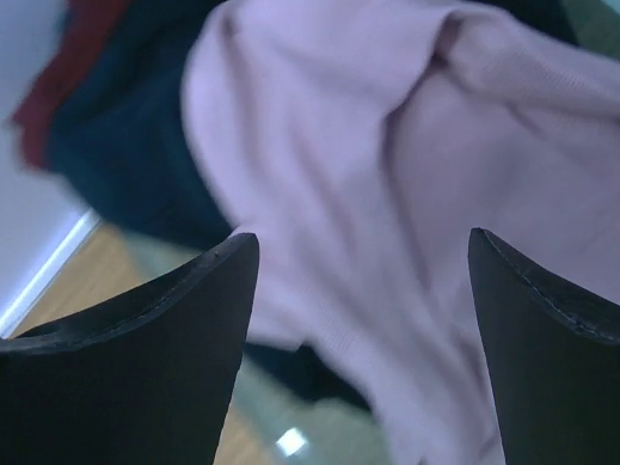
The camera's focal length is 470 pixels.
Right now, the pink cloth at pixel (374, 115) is 7.5 centimeters from the gripper tips.
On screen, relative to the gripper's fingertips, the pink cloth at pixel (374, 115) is higher.
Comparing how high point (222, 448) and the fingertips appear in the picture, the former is lower.
